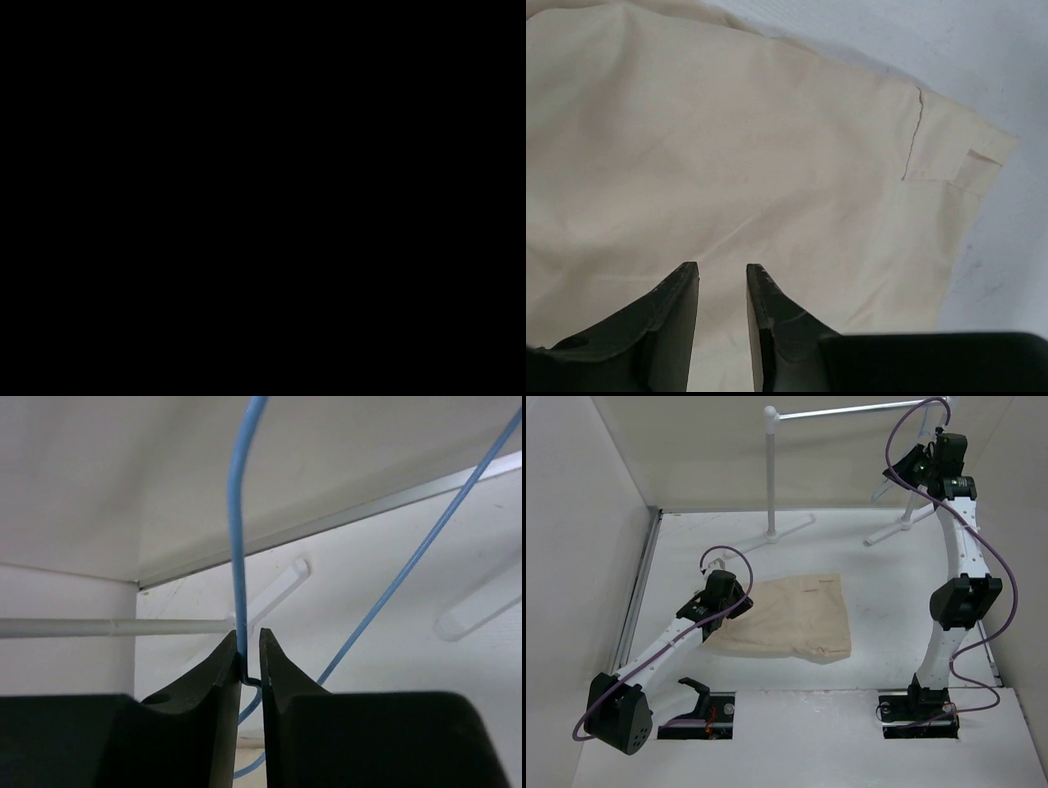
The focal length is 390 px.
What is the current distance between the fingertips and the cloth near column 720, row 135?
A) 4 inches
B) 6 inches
A
